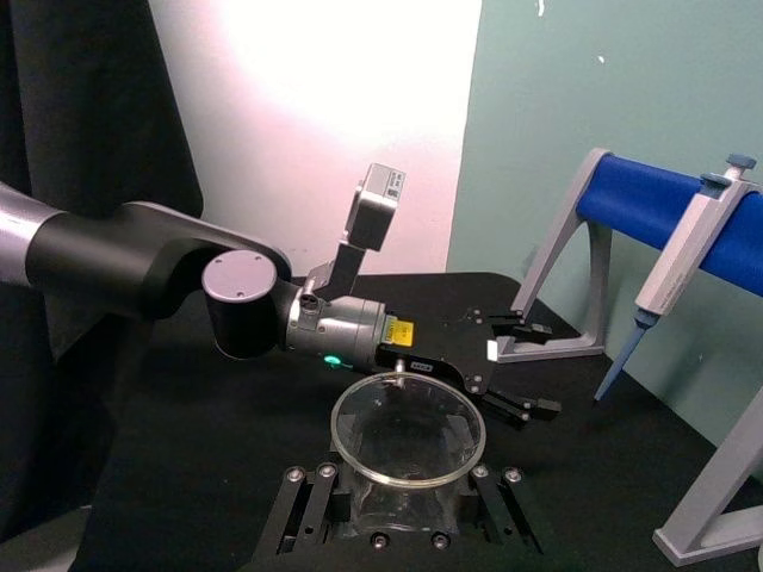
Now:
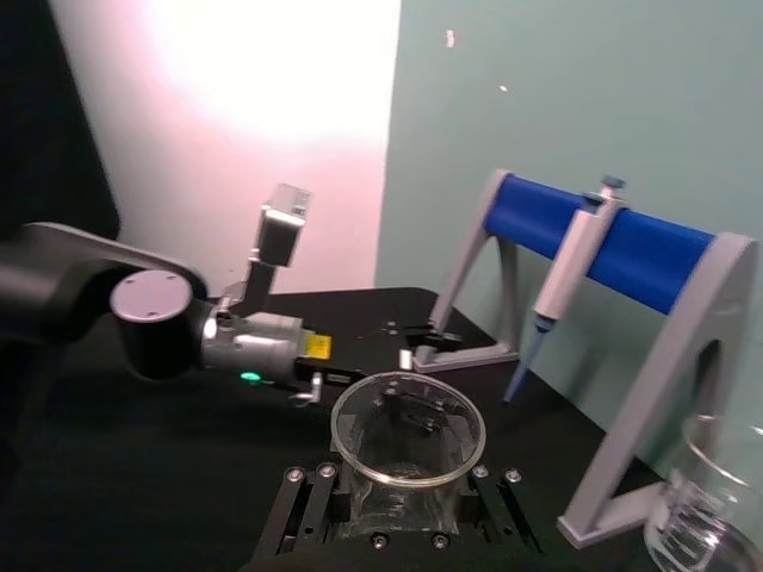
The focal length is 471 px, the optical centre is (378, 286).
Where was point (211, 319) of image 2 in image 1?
[296, 302]
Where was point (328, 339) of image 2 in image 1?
[411, 325]
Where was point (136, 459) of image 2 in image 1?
[220, 433]
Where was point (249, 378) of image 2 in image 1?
[331, 361]
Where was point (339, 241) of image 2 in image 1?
[412, 223]
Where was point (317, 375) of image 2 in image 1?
[400, 363]
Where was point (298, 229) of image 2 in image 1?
[393, 212]
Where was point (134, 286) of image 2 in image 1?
[222, 266]
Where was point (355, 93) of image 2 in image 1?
[434, 70]
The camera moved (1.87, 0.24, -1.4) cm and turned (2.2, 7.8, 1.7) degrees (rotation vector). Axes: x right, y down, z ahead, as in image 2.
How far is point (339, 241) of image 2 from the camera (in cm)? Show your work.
Match in image 1: (412, 223)
Lens distortion: small
Corrected for the turn = (412, 223) rotated by (-2.2, -7.8, -1.7) degrees = (346, 241)
Shift in x = 346 - 339 = 7 px, too small to triangulate
Estimated depth ≈ 112.7 cm
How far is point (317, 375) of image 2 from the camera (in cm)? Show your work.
Match in image 1: (400, 363)
Lens distortion: small
Corrected for the turn = (400, 363) rotated by (-2.2, -7.8, -1.7) degrees = (338, 382)
Shift in x = 338 - 317 = 21 px
Pixels from centre = 338 - 378 = -40 px
Depth = (focal length × move right - pixels from centre × move ahead) / shift = (471 × 1.87 - (-40) × (-1.4)) / 21 = (880.77 - 56) / 21 = 824.77 / 21 = 39.3 cm
